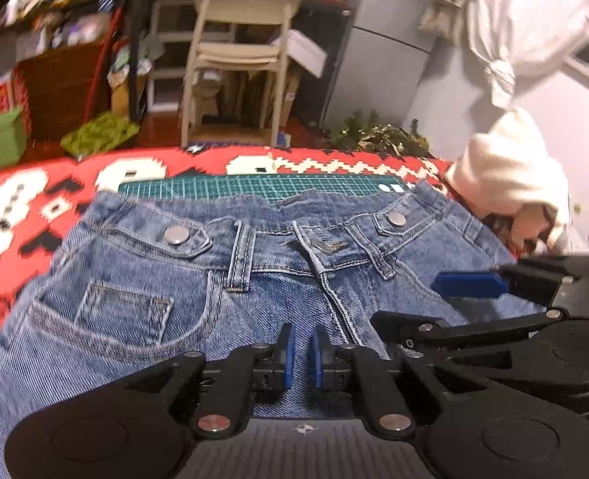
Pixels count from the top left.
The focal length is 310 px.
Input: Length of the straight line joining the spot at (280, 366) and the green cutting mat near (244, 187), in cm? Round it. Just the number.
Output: 20
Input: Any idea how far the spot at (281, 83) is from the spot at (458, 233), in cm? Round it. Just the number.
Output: 96
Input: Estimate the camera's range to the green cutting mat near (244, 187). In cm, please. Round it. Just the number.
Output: 27
